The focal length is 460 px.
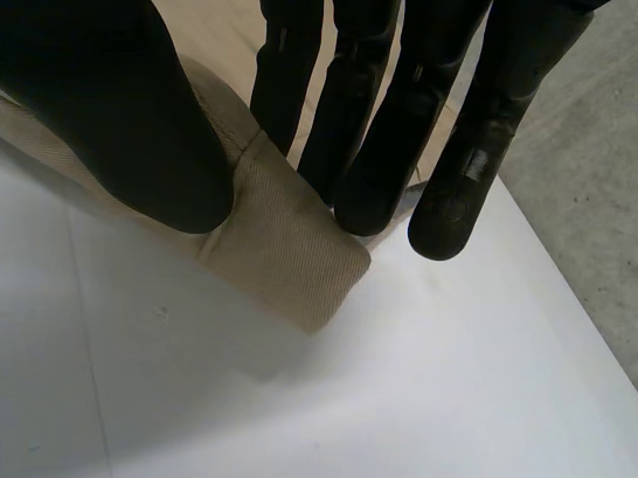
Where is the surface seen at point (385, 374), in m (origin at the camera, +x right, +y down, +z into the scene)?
(0.027, 0.055, 0.187)

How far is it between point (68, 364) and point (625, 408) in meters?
0.469

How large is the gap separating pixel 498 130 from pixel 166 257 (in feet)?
0.322

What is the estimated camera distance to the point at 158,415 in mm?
112

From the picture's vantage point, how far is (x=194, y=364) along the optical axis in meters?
0.126

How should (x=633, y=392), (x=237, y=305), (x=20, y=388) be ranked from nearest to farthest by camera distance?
(x=20, y=388), (x=237, y=305), (x=633, y=392)

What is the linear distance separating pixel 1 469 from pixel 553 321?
41.3 cm

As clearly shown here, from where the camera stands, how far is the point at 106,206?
0.133 metres

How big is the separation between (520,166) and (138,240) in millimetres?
550

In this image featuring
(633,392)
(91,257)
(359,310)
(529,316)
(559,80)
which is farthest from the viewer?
(559,80)

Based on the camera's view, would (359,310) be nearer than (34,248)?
No

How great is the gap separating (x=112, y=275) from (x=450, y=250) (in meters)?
0.090

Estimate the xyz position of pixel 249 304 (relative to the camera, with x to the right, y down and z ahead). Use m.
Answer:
(-0.023, 0.022, 0.153)

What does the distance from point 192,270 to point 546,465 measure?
0.219 metres

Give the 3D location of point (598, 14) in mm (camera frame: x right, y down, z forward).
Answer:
(320, -257, 542)

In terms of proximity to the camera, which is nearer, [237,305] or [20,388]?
[20,388]

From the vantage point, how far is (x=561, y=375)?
33.8 centimetres

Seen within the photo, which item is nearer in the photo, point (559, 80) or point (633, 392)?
point (633, 392)

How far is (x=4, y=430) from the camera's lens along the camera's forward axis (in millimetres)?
89

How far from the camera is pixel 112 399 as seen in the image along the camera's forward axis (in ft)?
0.349

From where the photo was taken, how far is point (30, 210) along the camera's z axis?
0.388ft

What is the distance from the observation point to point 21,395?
94 millimetres

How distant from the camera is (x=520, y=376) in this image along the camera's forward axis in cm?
28.2
